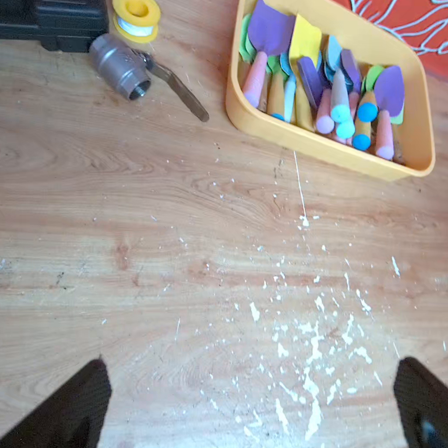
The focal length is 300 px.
The planar move that aligns the end effector with the yellow tape roll is 15.1 centimeters left and 13.1 centimeters up.
In the pointing direction, the distance still to close between the jaws and the yellow tape roll is 39.6 centimeters.
